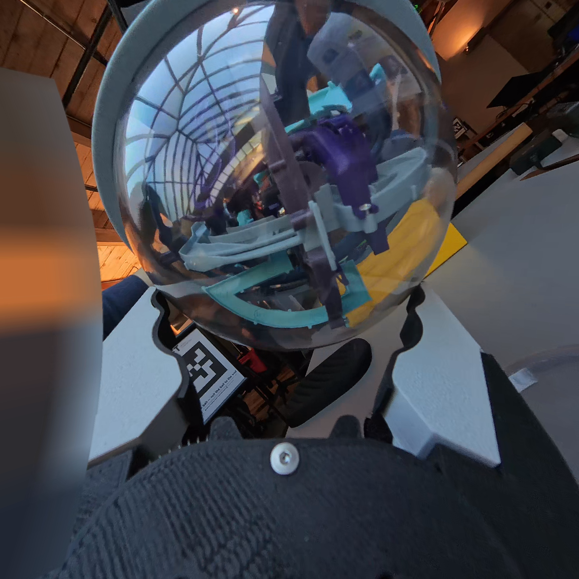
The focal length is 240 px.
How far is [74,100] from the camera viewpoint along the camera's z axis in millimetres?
2126

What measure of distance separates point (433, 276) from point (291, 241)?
0.44 m

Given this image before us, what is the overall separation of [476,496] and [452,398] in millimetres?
22

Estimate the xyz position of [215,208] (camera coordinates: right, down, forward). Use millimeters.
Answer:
(-25, -27, 82)

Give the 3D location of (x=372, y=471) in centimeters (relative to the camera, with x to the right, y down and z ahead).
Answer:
(1.7, 3.6, 4.8)

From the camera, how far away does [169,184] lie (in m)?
0.08

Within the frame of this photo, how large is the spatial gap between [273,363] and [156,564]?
297.6cm

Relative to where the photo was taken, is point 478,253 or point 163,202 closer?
point 163,202

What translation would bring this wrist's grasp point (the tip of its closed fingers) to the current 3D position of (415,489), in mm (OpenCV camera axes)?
(25, 51, -107)

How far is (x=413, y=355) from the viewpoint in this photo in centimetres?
7.8

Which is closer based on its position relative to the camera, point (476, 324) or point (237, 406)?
point (476, 324)

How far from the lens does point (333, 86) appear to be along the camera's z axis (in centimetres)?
7.5

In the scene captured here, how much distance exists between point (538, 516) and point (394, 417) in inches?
1.15

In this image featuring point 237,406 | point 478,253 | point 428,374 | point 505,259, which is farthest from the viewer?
point 237,406

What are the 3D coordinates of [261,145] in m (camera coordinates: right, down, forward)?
(-0.009, -0.044, 0.075)

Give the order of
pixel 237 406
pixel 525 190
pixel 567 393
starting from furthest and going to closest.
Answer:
pixel 237 406, pixel 525 190, pixel 567 393

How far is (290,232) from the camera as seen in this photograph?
79 millimetres

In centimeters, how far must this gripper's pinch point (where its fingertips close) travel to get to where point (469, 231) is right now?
48.3

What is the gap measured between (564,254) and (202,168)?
31.8 cm

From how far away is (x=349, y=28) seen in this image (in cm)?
7.4

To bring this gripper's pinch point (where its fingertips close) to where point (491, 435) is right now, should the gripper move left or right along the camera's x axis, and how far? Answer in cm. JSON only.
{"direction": "right", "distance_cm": 5.0}

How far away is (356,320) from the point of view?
0.330 feet

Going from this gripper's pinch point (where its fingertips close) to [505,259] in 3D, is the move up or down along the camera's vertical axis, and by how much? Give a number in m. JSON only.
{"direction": "up", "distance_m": 0.023}

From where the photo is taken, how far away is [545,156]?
1.515 ft

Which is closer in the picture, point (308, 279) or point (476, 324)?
point (308, 279)

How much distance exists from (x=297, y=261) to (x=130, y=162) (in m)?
0.07

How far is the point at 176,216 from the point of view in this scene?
0.281 ft
